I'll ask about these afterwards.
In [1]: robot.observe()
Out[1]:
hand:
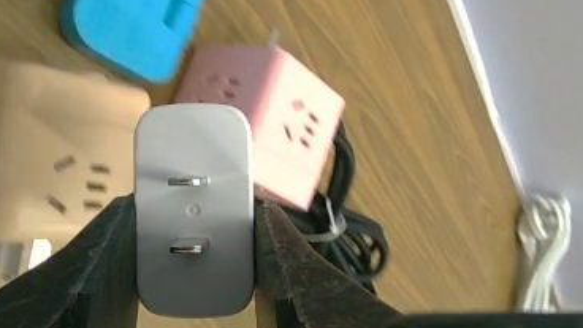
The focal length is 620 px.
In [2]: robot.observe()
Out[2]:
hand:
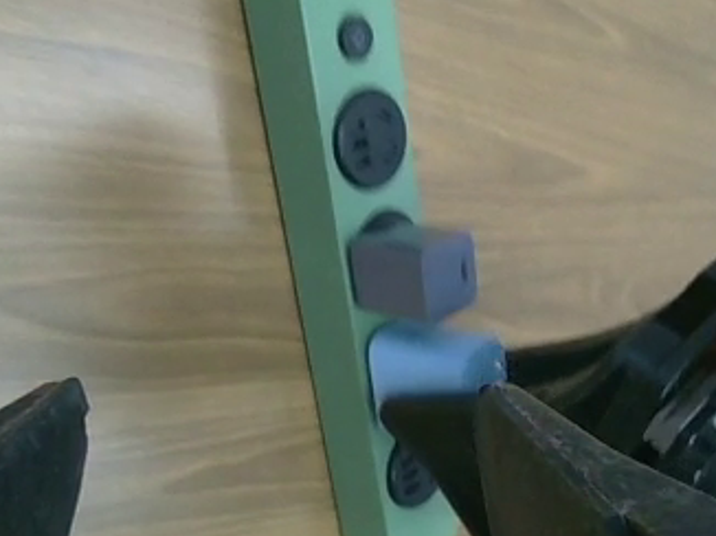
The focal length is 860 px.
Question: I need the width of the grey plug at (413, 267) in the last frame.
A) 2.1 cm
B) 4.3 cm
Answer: B)

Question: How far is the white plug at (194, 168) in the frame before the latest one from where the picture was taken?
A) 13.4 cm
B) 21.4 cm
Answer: A)

